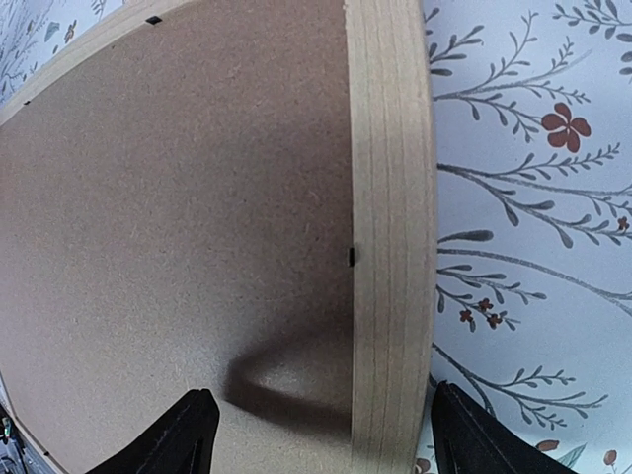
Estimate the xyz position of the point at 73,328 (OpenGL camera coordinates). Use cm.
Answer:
(-12.2, -4.6, -13.4)

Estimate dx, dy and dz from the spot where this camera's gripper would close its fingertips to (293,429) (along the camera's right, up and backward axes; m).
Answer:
(-0.009, -0.012, -0.005)

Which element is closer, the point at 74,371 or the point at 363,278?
the point at 363,278

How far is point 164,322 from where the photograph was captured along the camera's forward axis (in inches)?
4.37

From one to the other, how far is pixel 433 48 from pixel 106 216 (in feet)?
0.431

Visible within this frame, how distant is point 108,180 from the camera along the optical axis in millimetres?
114

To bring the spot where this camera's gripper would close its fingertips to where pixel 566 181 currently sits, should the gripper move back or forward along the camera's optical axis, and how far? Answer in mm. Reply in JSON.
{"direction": "back", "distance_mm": 18}

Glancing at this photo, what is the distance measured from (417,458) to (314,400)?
4.7 cm

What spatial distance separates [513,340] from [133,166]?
0.139 meters

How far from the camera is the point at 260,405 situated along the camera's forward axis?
102 mm

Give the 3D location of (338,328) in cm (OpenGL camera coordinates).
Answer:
(0.6, -2.6, -9.1)

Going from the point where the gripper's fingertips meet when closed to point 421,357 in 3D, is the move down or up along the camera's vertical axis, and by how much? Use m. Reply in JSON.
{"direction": "up", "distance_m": 0.019}

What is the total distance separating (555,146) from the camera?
0.076 metres

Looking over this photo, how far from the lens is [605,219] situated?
72 mm

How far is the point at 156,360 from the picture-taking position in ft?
0.377

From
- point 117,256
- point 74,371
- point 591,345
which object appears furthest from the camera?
point 74,371

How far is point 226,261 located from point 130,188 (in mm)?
49

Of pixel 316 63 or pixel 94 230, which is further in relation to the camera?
pixel 94 230

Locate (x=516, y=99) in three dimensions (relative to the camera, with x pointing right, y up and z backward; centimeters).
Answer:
(5.6, 3.8, -7.9)

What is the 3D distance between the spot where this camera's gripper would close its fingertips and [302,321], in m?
0.028

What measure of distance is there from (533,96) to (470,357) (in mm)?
79

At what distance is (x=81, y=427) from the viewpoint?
0.505 feet

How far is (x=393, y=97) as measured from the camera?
0.268 feet

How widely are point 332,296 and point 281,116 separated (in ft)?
0.174

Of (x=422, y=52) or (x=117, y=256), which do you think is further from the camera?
(x=117, y=256)

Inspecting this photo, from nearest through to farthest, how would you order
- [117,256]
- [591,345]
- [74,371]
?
[591,345] < [117,256] < [74,371]

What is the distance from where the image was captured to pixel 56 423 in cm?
17.1
